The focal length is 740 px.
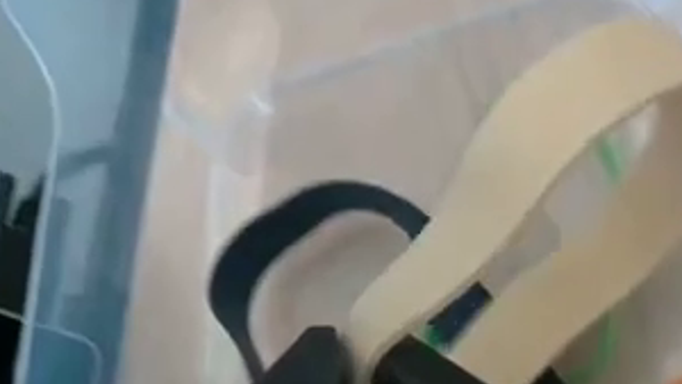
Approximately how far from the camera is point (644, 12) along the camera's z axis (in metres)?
0.18

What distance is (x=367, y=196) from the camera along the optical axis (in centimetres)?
18.1

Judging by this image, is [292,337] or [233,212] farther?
[233,212]

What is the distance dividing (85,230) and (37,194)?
23 millimetres

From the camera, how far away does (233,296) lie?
18.3cm

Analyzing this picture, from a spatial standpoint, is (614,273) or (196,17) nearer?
(614,273)

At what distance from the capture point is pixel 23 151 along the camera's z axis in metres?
1.48

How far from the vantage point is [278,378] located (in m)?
0.08

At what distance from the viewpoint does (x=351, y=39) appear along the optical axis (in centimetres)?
21.4

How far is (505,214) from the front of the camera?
102 millimetres

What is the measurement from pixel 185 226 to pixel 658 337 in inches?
4.94

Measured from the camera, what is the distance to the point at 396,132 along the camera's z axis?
19.3 centimetres

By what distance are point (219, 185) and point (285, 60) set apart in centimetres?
4.3

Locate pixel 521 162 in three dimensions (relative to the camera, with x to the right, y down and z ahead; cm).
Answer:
(2.4, -0.4, 10.2)

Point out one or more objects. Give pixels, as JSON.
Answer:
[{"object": "tan rubber band", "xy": [617, 112]}]

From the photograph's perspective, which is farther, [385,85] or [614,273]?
[385,85]

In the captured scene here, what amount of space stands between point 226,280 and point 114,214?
0.06 meters

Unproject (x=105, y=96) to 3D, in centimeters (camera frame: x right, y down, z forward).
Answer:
(-8.2, -3.3, 25.0)
